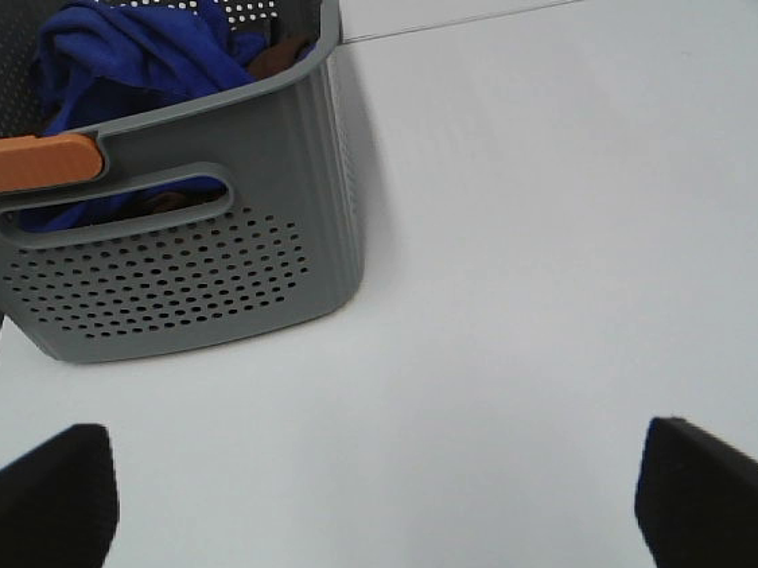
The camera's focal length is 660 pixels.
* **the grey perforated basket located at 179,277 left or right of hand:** left
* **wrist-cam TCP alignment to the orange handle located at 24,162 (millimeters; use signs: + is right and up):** [-157, 20]
